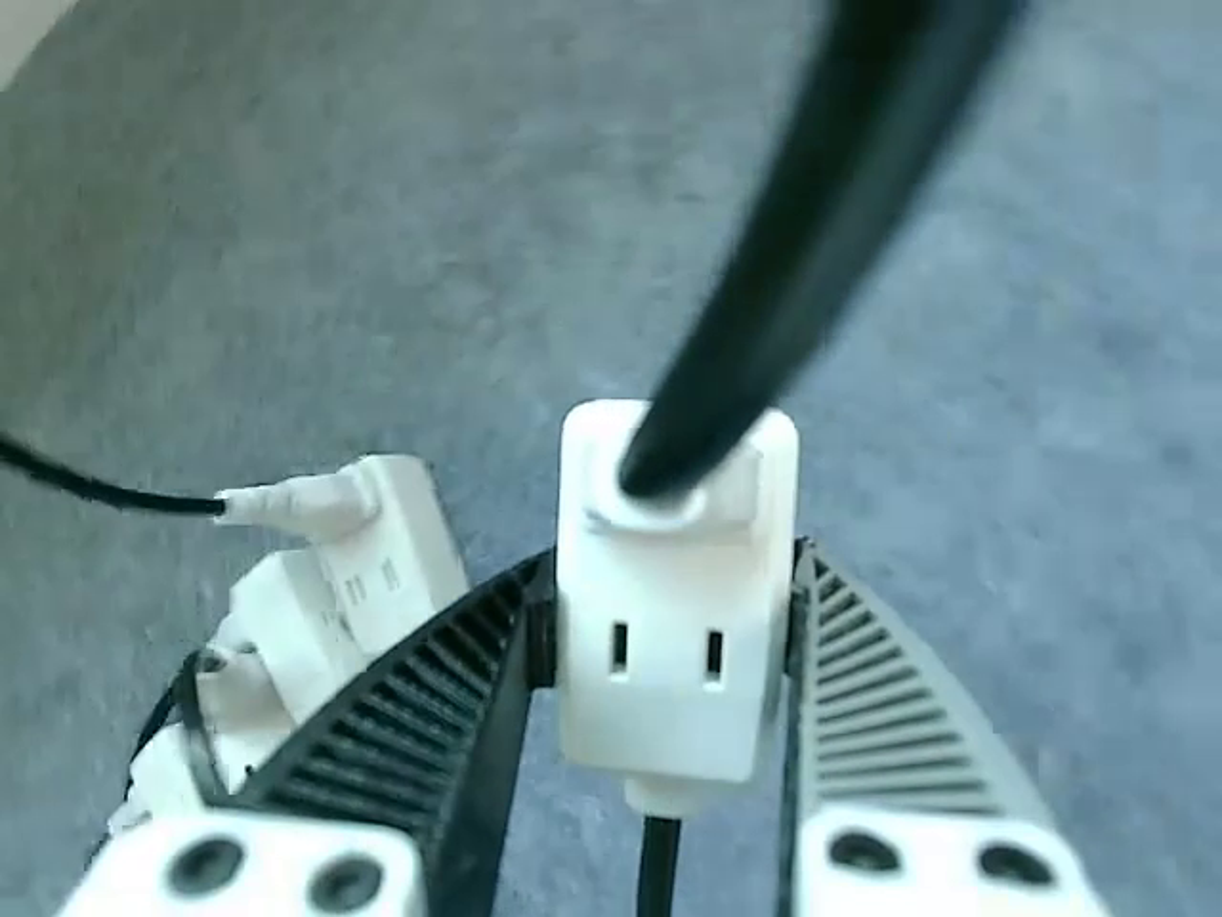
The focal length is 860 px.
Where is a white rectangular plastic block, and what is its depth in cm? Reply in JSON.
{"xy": [673, 593], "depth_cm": 11.6}
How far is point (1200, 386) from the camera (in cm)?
16.4
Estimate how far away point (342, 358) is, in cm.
25.8
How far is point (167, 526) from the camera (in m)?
0.288
